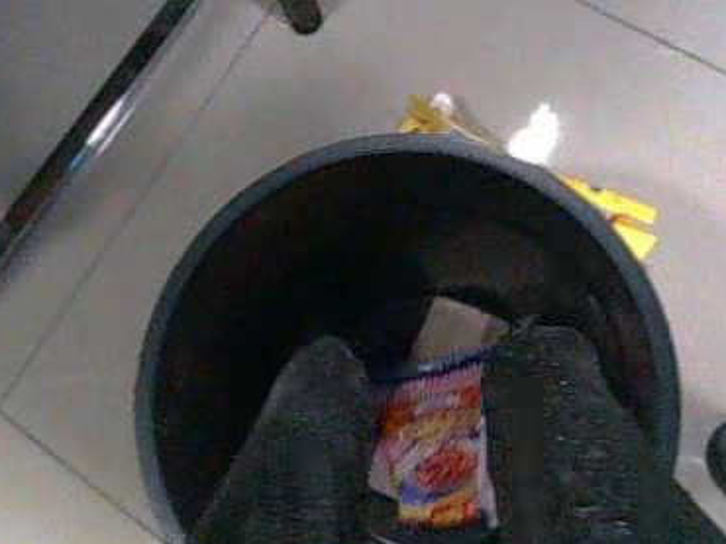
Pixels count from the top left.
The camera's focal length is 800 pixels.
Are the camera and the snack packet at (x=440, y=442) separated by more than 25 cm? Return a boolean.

true

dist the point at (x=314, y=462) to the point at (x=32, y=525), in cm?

64.4 cm

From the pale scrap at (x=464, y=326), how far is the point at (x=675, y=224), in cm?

17.8 cm

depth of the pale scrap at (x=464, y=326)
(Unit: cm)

58.5 cm

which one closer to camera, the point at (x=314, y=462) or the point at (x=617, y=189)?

the point at (x=314, y=462)

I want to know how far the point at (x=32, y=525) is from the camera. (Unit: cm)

62.8 cm

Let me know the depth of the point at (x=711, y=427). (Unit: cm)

56.3 cm

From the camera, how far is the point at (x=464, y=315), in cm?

58.6 cm

